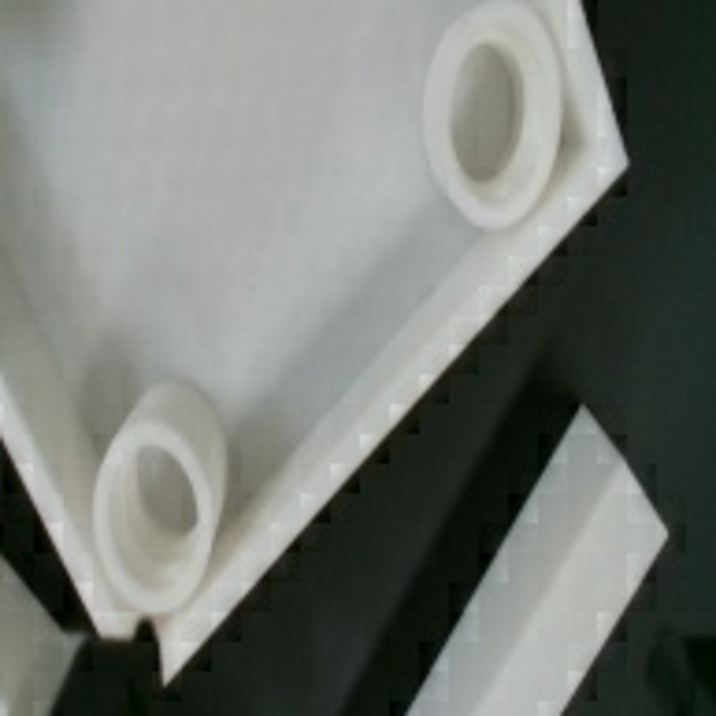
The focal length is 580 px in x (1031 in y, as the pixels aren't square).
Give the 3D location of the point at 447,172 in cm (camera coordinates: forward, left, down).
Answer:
(16.2, -2.5, -2.9)

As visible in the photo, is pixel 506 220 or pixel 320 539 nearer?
pixel 506 220

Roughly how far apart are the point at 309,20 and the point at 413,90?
0.033m

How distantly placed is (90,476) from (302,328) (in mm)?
71

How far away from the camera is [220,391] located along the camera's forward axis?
0.189 metres

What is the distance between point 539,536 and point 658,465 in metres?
0.049

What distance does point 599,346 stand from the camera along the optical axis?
193 mm

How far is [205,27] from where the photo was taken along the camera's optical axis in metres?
0.174

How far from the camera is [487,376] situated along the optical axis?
0.192 m

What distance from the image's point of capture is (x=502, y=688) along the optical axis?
178mm

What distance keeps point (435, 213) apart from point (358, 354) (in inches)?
1.38

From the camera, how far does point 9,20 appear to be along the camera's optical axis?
172mm

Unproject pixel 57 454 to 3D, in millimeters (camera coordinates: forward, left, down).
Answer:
(172, 87, 16)

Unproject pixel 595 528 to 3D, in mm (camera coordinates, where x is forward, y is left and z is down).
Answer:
(172, -70, 28)

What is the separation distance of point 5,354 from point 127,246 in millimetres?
37

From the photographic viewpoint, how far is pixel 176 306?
7.27 inches

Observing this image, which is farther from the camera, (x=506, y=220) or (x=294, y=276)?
(x=294, y=276)

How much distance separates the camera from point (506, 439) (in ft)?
0.642

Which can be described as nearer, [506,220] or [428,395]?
[506,220]

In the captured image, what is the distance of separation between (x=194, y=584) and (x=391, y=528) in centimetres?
6.5

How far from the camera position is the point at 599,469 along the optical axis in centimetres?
17.6
